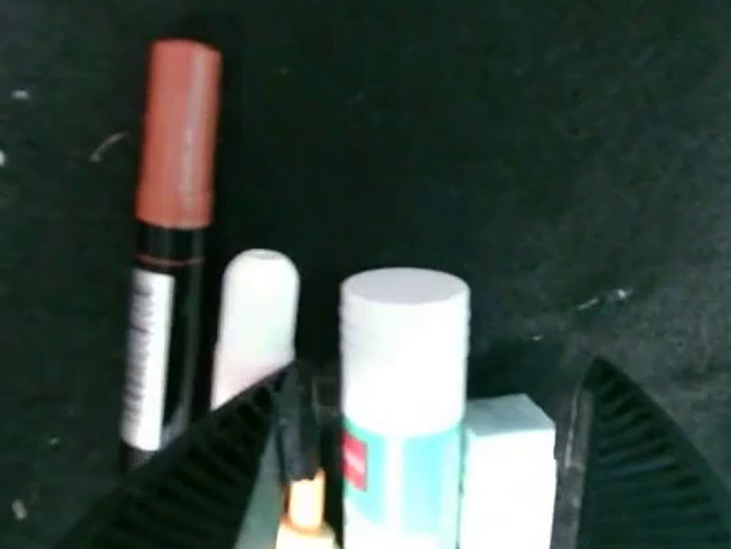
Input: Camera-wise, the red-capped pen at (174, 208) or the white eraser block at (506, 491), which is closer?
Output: red-capped pen
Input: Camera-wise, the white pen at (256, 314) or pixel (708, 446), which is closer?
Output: white pen at (256, 314)
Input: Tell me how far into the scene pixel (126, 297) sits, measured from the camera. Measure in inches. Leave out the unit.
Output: 5.0
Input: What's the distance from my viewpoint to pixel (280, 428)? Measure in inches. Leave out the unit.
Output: 4.8
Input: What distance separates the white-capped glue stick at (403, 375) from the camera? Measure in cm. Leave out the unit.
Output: 12.4
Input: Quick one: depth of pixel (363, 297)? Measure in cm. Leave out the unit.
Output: 12.4
